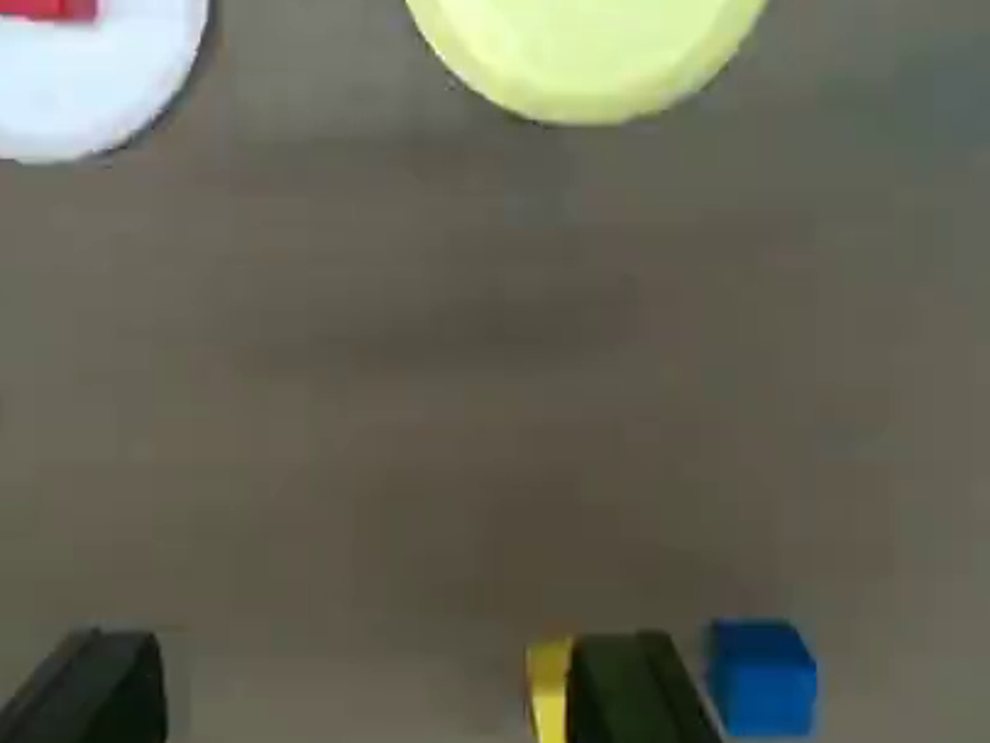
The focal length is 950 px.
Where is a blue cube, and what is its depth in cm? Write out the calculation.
Pixel: (759, 661)
Edge pixels: (763, 622), (763, 739)
Size in pixels = 739 − 622 = 117 px
Physical size ≈ 6.8 cm
Depth = focal length × physical size ÷ size in pixels = 950 × 6.8 ÷ 117 = 55.2 cm
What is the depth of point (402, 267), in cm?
51.2
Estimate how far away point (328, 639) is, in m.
0.590
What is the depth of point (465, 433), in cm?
54.3
